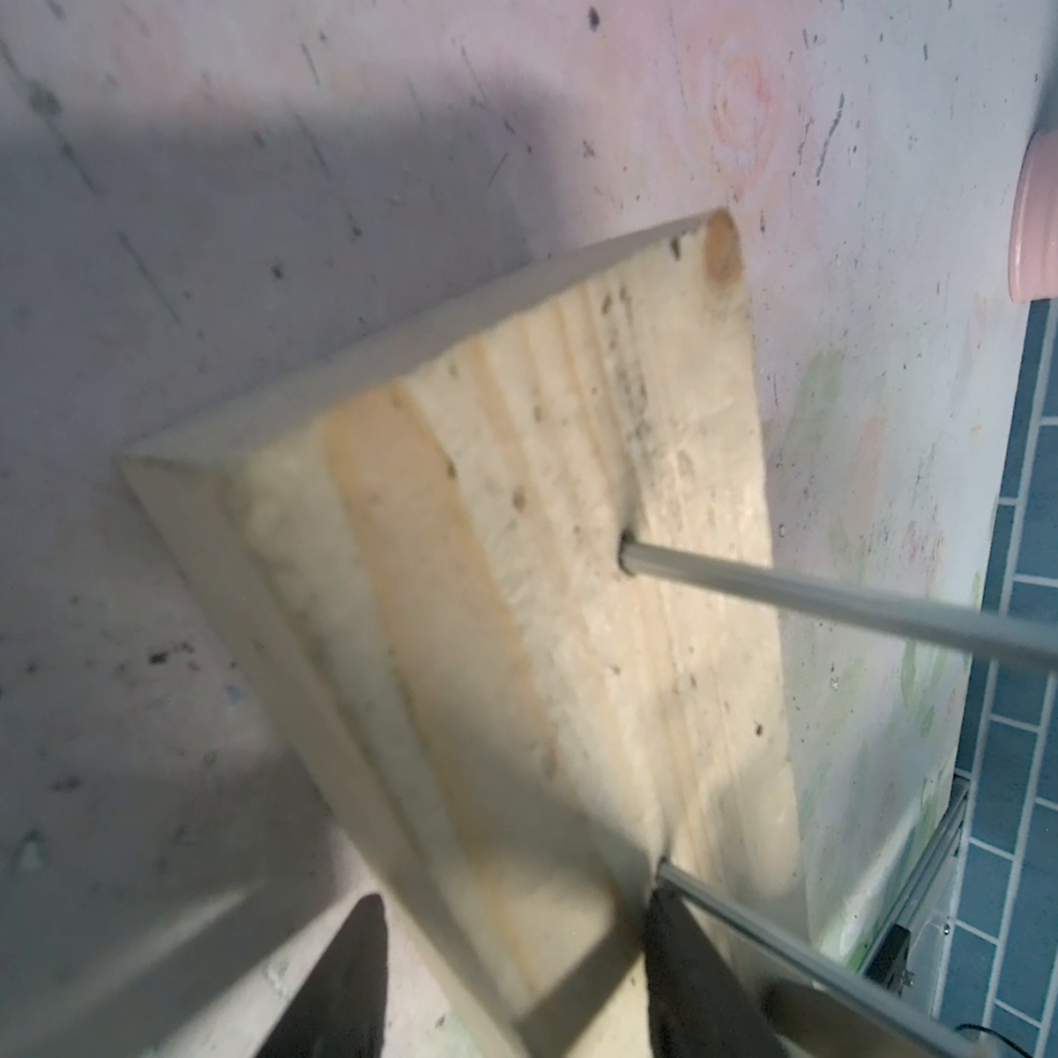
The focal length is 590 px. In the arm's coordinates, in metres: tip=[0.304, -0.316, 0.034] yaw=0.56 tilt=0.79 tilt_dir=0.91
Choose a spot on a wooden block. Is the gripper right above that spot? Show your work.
Wooden block: pixel (529, 711)
Where the gripper would land: (513, 903)
Offset right in the picture ≈ -0.008 m, ignoring height (the point only appears right of the landing spot because of the viewpoint)
Offset up in the picture ≈ 0.038 m
Picture right, in the arm's axes = (cos(yaw), sin(yaw)) = (cos(0.56), sin(0.56)) = (0.847, 0.531)
Picture up, in the arm's axes = (-sin(yaw), cos(yaw)) = (-0.531, 0.847)
Move = offset right · picture right + offset up · picture up = -0.008 · (0.847, 0.531) + 0.038 · (-0.531, 0.847) = (-0.027, 0.028) m
Target = tip + move = (0.304, -0.316) + (-0.027, 0.028) = (0.277, -0.288) m
Length of the move = √((-0.027)² + 0.028²) = 0.039 m
Lined up (within 0.02 m)? 0.039 ≥ 0.02, so no
